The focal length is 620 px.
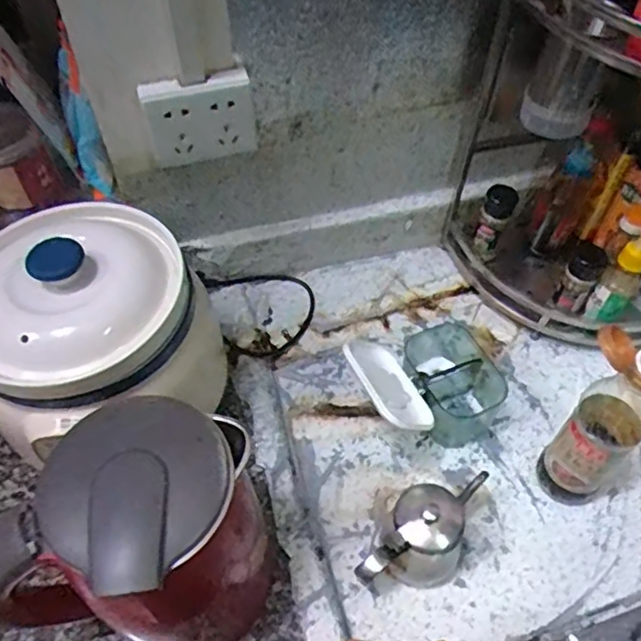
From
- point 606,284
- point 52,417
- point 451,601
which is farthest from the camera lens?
point 606,284

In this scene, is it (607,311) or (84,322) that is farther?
(607,311)

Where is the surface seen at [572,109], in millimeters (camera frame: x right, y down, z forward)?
(257, -215, 629)

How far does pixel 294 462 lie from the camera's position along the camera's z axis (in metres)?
0.67

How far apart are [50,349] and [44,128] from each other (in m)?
0.29

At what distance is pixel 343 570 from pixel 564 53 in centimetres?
54.4

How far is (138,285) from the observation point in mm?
540

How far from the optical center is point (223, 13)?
1.843 feet

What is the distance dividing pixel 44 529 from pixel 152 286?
0.22m

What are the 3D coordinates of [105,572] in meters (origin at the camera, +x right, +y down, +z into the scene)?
(-0.137, 0.161, 0.393)

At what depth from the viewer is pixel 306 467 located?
671 mm

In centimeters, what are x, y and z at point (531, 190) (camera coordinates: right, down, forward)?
(27.9, -17.2, 81.7)

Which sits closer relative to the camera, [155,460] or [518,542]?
[155,460]

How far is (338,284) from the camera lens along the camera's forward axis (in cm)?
82.6

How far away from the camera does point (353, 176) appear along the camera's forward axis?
762 millimetres

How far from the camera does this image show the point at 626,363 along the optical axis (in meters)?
0.49

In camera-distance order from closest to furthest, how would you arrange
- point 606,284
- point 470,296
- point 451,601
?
point 451,601
point 606,284
point 470,296

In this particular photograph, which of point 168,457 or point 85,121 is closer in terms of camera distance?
point 168,457

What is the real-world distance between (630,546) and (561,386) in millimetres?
191

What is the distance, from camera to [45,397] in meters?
0.51

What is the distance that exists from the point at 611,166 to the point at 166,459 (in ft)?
2.06

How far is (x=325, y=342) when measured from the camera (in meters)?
0.78

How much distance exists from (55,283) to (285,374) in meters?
0.30
